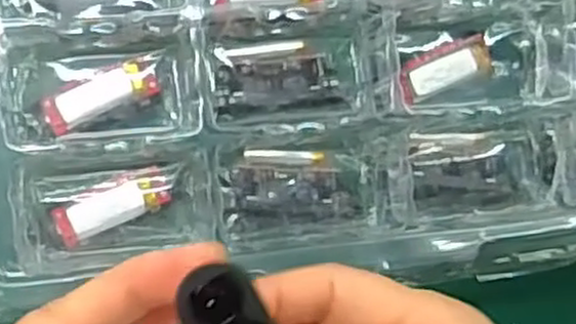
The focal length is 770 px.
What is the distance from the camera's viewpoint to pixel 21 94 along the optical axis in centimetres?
27.6

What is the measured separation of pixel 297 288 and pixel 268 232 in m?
0.077

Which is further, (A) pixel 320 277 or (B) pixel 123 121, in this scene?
(B) pixel 123 121

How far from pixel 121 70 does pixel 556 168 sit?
0.575 feet

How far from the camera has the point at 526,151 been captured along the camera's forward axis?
1.057ft

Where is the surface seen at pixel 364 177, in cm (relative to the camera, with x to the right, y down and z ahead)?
(3.0, 0.6, 30.7)

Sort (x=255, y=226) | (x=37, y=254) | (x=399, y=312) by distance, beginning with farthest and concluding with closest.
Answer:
1. (x=255, y=226)
2. (x=37, y=254)
3. (x=399, y=312)

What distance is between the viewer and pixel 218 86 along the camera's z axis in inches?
12.28

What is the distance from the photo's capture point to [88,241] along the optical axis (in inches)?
11.25

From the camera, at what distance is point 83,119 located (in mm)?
285

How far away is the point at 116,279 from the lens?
202 millimetres

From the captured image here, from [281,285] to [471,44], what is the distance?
15.3cm

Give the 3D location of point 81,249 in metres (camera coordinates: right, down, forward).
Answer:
(-0.078, 0.033, 0.282)

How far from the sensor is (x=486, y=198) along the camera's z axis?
0.328 metres

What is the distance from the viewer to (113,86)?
0.949ft

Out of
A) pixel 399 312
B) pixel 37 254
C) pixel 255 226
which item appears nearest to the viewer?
pixel 399 312

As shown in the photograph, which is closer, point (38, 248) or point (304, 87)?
point (38, 248)

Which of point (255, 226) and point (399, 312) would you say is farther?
point (255, 226)

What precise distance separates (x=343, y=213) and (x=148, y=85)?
9.3 cm

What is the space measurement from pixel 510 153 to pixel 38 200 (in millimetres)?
191

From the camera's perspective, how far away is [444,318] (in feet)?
0.740

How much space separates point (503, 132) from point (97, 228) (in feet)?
0.557

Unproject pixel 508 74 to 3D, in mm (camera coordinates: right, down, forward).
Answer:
(90, -36, 325)
